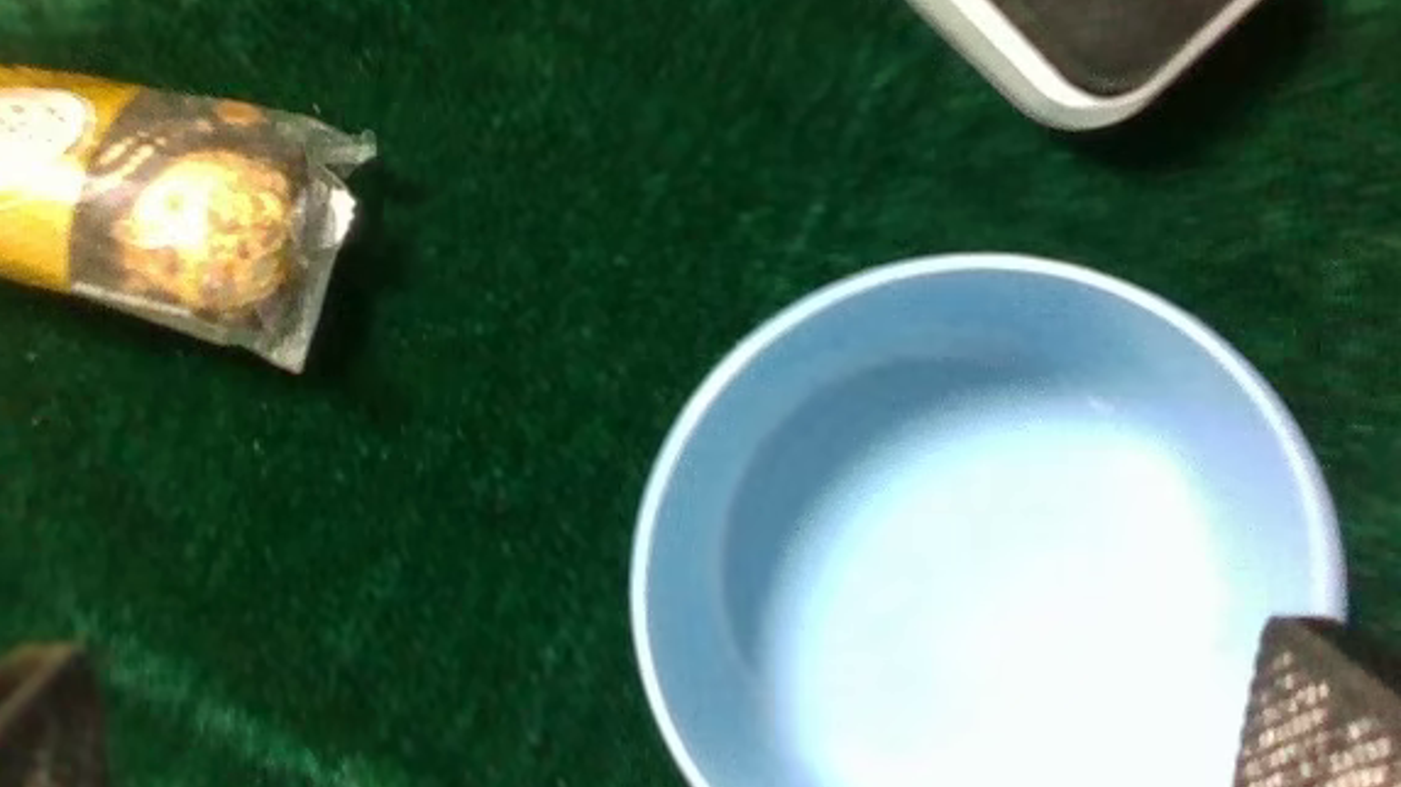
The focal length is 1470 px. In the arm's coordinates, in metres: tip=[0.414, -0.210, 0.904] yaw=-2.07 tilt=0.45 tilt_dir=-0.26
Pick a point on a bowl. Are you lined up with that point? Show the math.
Bowl: at (979, 526)
Spot straight below the gripper: (733, 560)
Offset right in the picture: about 0.048 m
Offset up in the picture: about 0.006 m
Picture right, in the arm's axes = (cos(yaw), sin(yaw)) = (cos(-2.07), sin(-2.07)) = (-0.479, -0.878)
Picture up, in the arm's axes = (-sin(yaw), cos(yaw)) = (0.878, -0.479)
Move = offset right * picture right + offset up * picture up = 0.048 * (-0.479, -0.878) + 0.006 * (0.878, -0.479) = (-0.018, -0.045) m
Goal = tip + move = (0.414, -0.210) + (-0.018, -0.045) = (0.396, -0.255) m
Length of the move = sqrt((-0.018)^2 + (-0.045)^2) = 0.048 m
Lined up (within 0.02 m)? 0.048 >= 0.02, so no
